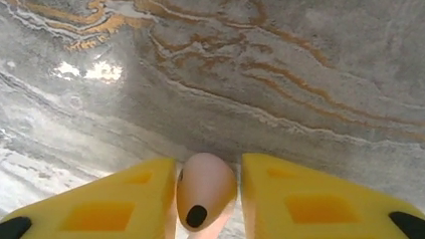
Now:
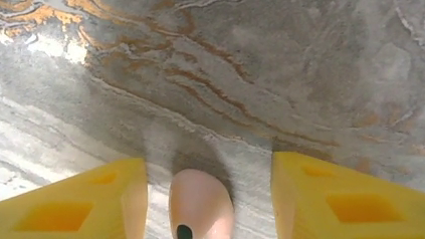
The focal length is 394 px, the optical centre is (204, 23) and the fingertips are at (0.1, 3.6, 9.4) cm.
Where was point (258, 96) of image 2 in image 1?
[341, 81]
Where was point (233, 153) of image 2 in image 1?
[320, 144]
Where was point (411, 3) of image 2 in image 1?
out of view
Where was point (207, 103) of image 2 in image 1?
[288, 95]
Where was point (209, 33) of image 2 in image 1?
[282, 21]
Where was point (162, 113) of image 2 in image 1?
[242, 110]
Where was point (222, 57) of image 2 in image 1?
[298, 44]
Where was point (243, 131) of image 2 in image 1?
[329, 119]
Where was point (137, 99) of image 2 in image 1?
[215, 98]
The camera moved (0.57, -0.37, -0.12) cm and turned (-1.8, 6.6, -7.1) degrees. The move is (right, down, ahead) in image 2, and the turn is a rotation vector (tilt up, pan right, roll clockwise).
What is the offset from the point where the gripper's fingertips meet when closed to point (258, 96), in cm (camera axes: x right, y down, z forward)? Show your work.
In image 1: (341, 81)
Lens distortion: small
Without the rotation = (341, 81) rotated by (1.8, -6.6, 7.1) degrees = (284, 80)
Parallax in x = 284 - 258 = 26 px
Pixels from centre = 284 - 204 = 80 px
Depth = (focal length * move right - pixels from centre * move ahead) / parallax = (394 * 0.57 - 80 * (-0.12)) / 26 = (224.58 - (-9.6)) / 26 = 234.18 / 26 = 9.0 cm
Right of the camera = (x - centre x) * depth / focal length = (258 - 204) * 9.0 / 394 = 1.2 cm
Down from the camera = (y - centre y) * depth / focal length = (96 - 23) * 9.0 / 394 = 1.7 cm
Offset = (right, down, depth) - fingertips = (1.2, 1.7, 9.0) - (0.1, 3.6, 9.4) = (1.1, -1.9, -0.4) cm
Between the fingers? no
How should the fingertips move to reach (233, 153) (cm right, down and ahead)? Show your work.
In image 1: (320, 144)
Lens distortion: small
Without the rotation = (320, 144) rotated by (1.8, -6.6, 7.1) degrees = (257, 138)
Parallax in x = 257 - 233 = 24 px
Pixels from centre = 257 - 204 = 53 px
Depth = (focal length * move right - pixels from centre * move ahead) / parallax = (394 * 0.57 - 53 * (-0.12)) / 24 = (224.58 - (-6.36)) / 24 = 230.94 / 24 = 9.6 cm
Right of the camera = (x - centre x) * depth / focal length = (233 - 204) * 9.6 / 394 = 0.7 cm
Down from the camera = (y - centre y) * depth / focal length = (153 - 23) * 9.6 / 394 = 3.2 cm
Offset = (right, down, depth) - fingertips = (0.7, 3.2, 9.6) - (0.1, 3.6, 9.4) = (0.6, -0.4, 0.2) cm
Between the fingers? yes
